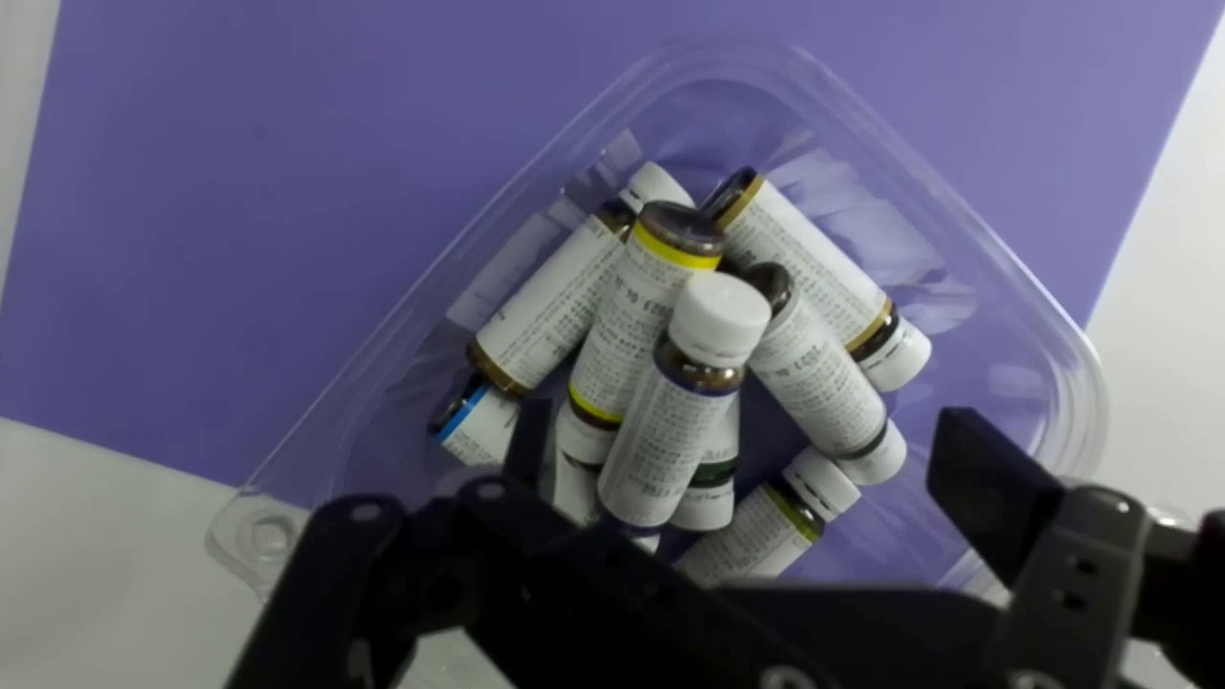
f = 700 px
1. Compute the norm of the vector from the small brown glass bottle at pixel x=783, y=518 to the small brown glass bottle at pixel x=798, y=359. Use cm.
approximately 5.6 centimetres
